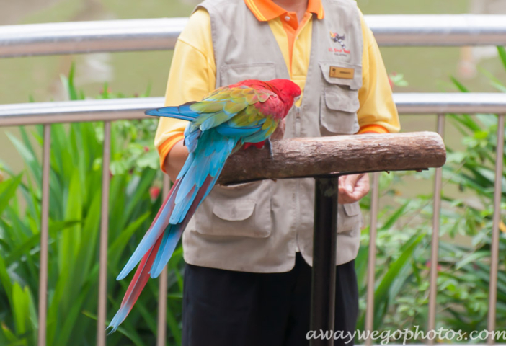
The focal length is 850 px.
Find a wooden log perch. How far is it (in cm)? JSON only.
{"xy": [336, 156], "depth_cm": 187.4}
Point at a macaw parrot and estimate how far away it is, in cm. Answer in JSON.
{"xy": [205, 166], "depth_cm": 184.4}
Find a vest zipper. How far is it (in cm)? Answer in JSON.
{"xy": [298, 181], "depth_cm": 232.0}
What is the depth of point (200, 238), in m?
2.315
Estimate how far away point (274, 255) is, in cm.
227.9
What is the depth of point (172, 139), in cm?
219.0
